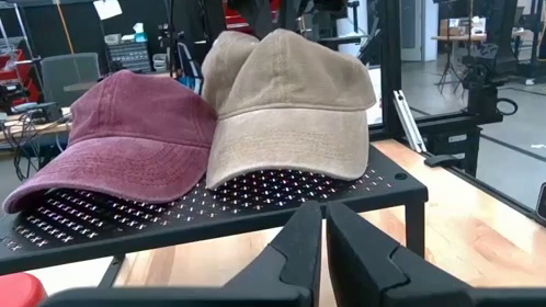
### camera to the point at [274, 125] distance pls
Maybe 28.7cm.

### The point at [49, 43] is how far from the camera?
The camera is 470.2cm from the point at [49, 43].

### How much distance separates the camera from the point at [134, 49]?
Somewhere near 482.5cm.

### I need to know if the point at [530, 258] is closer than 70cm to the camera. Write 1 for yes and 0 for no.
1

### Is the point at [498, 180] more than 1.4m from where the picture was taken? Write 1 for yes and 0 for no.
1

